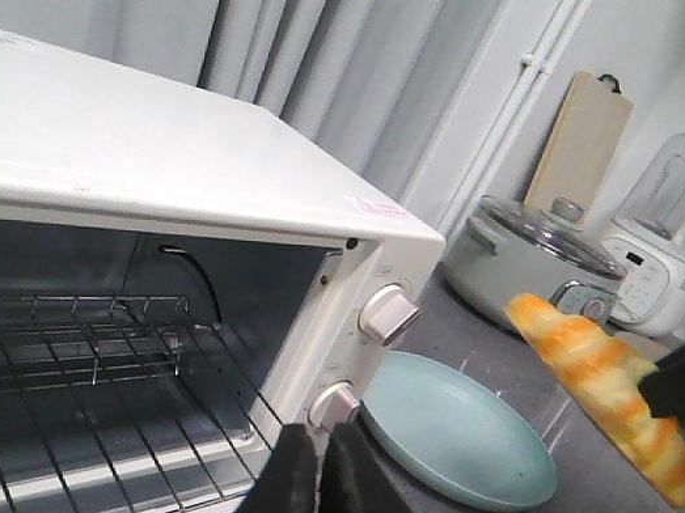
### How far forward of the tool tip is the bread, along the tool axis?
246mm

### Find the left/right offset of the bread relative to the tips of the gripper.
Right by 167mm

